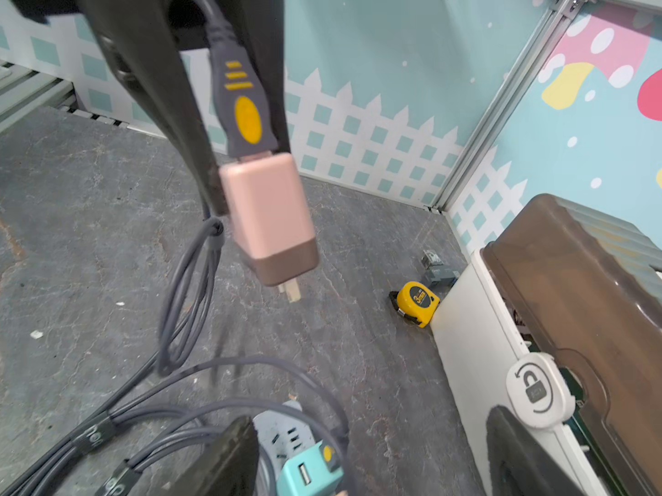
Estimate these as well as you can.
- Which way — right or left — should the gripper move to back off from the power strip at pixel (285, 435)? Format: JSON
- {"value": "right"}
- Which way should the gripper move sideways to line up with the teal adapter at pixel (309, 476), left or right? Format: JSON
- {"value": "left"}
- Which vertical image direction gets the gripper out of the way of the teal adapter at pixel (309, 476)? Format: JSON
- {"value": "up"}
- Does pushing the gripper 2 inches ahead make its fingertips undershoot the power strip at pixel (285, 435)? Format: JSON
- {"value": true}
